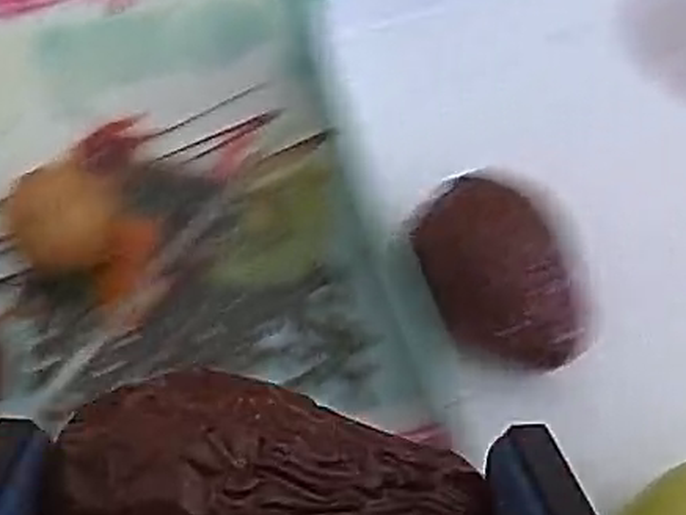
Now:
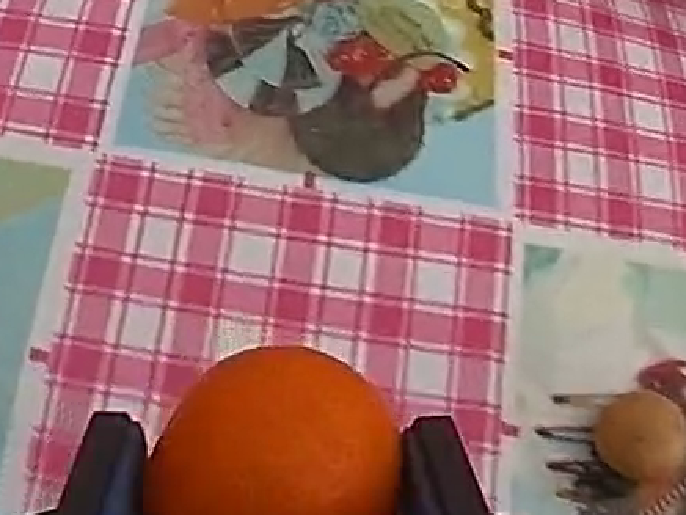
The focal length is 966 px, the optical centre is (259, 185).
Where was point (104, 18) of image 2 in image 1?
out of view
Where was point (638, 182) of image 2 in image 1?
out of view
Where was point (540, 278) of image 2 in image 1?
out of view
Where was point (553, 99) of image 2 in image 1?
out of view
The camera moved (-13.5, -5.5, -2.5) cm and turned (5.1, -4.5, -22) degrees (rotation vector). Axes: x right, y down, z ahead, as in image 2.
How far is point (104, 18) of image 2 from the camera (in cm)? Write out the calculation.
In image 1: out of view, so can't triangulate
Estimated depth ~ 29.2 cm
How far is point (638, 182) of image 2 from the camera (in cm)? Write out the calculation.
In image 1: out of view, so can't triangulate
Estimated depth ~ 28.7 cm
